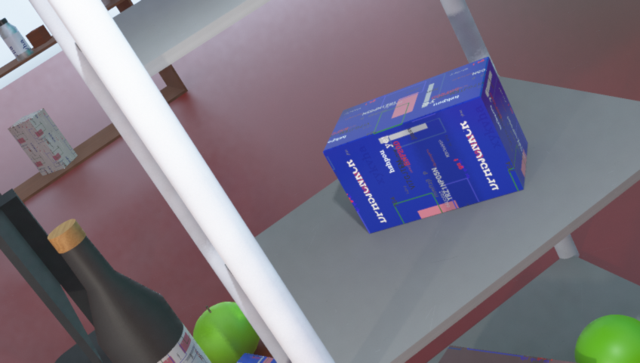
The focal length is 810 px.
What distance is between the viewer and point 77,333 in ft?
2.71

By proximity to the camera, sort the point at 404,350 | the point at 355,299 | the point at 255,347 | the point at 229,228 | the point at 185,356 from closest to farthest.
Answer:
the point at 229,228, the point at 404,350, the point at 355,299, the point at 185,356, the point at 255,347

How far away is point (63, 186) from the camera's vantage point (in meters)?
2.12

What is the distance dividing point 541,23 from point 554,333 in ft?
2.69

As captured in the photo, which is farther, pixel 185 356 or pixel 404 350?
pixel 185 356

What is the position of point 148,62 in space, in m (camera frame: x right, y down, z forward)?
(-0.082, -0.057, 0.384)

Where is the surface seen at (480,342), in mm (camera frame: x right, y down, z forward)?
(158, 159, 794)

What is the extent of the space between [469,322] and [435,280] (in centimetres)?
34.0

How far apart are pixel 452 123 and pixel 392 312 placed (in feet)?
0.44

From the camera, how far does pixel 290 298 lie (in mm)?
432

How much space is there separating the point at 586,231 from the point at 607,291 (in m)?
0.12

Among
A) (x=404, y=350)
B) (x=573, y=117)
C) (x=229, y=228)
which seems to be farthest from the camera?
(x=573, y=117)

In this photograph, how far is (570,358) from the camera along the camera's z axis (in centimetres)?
71.7

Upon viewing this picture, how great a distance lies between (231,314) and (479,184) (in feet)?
1.56

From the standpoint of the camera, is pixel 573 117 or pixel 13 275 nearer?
pixel 573 117

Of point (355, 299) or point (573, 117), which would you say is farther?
point (573, 117)

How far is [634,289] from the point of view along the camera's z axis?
75.1cm

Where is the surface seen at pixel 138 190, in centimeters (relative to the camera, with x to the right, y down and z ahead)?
(-39.9, 2.1, 177.1)

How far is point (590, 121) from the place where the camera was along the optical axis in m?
0.59

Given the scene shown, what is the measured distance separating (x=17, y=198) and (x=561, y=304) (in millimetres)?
682

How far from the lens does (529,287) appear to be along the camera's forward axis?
2.715ft

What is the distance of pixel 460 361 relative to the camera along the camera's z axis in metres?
0.69

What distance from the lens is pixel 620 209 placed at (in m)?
0.87
